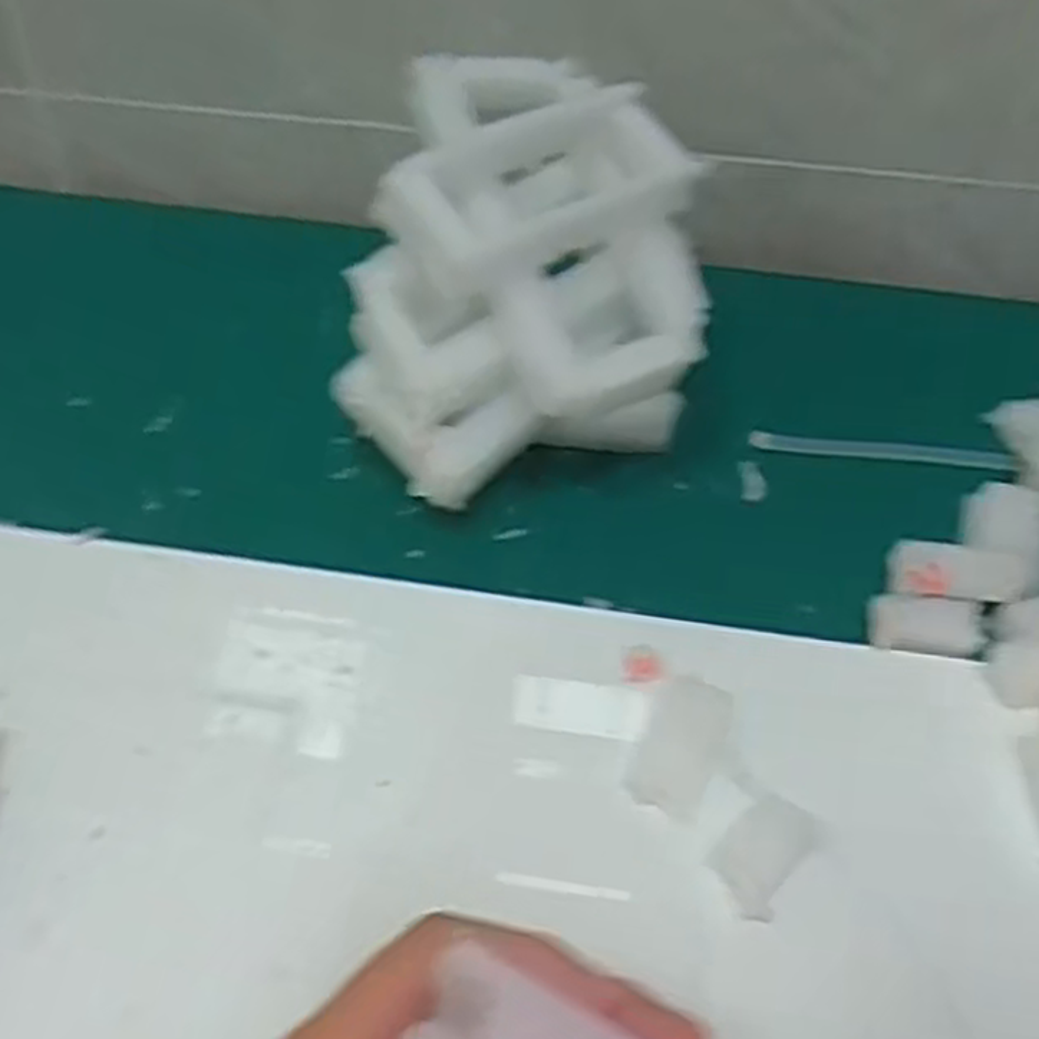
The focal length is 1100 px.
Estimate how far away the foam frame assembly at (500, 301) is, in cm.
53.2
